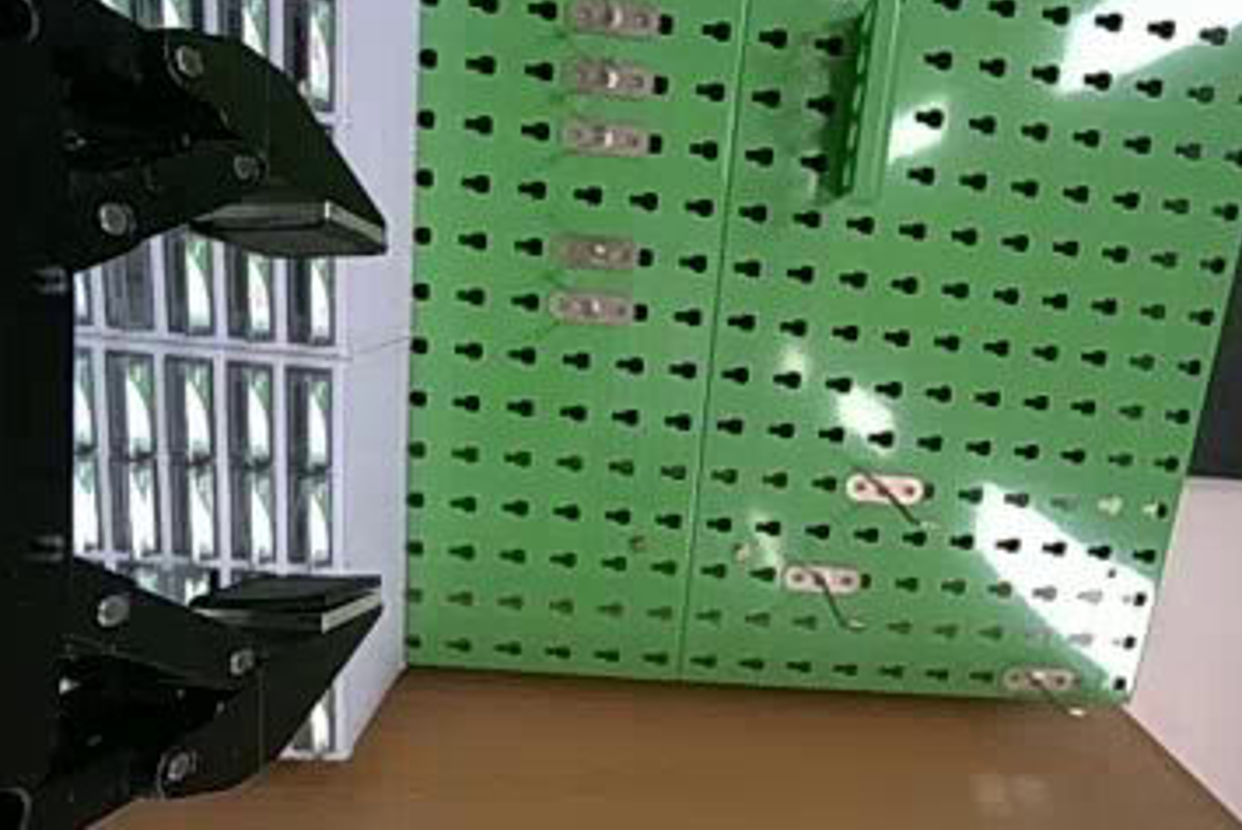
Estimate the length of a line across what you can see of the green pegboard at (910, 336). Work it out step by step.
True span ≈ 85.0 cm
Edges: (419, 324), (1216, 345)
Apparent span = sqrt((1216 - 419)^2 + (345 - 324)^2) = 797 px
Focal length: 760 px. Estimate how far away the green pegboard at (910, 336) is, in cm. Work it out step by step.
Distance from the camera = focal length * true span / apparent span = 760 * 85.0 / 797 = 81.1 cm
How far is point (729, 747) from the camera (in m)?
0.79
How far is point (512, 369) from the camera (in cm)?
78.5
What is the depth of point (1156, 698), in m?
1.05
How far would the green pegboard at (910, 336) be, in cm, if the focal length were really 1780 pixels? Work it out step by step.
Distance from the camera = focal length * true span / apparent span = 1780 * 85.0 / 797 = 189.8 cm
